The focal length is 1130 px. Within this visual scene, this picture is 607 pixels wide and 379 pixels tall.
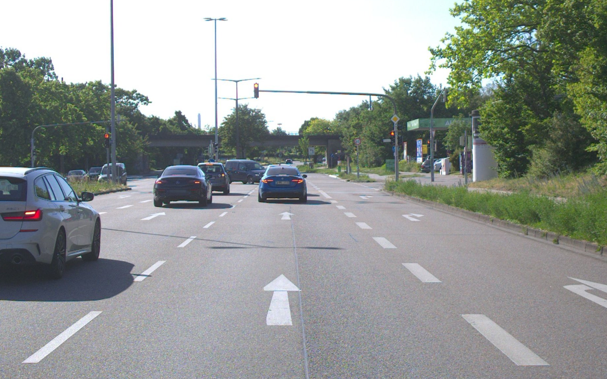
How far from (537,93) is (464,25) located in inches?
213

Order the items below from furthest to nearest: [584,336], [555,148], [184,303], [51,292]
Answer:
[555,148], [51,292], [184,303], [584,336]

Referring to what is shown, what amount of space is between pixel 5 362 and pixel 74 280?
6066 millimetres

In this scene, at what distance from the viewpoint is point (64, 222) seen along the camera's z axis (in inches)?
560

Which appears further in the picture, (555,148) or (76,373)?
(555,148)

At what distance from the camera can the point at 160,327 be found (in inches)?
408

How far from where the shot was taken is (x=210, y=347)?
30.4 ft

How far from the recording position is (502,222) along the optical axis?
28.8 metres

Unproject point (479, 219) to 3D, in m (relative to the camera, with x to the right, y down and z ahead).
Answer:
(4.87, 0.82, 31.28)

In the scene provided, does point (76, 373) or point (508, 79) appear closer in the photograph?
point (76, 373)

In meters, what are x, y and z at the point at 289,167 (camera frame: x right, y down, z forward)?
(-0.55, -0.84, 43.73)

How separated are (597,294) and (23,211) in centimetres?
691

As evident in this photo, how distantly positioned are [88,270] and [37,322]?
523 cm

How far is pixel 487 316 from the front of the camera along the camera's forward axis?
452 inches

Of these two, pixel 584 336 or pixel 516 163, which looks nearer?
pixel 584 336

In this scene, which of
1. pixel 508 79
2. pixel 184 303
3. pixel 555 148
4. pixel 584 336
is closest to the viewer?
pixel 584 336

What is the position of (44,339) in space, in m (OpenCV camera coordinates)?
(-2.18, 1.26, 9.53)

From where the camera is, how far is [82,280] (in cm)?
1446

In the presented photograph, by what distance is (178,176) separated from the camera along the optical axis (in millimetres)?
38674

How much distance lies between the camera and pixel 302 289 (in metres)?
13.7

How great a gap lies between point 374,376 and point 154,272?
7865mm

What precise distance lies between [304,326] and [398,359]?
1.84 meters

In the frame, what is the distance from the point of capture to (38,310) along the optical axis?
11469 mm
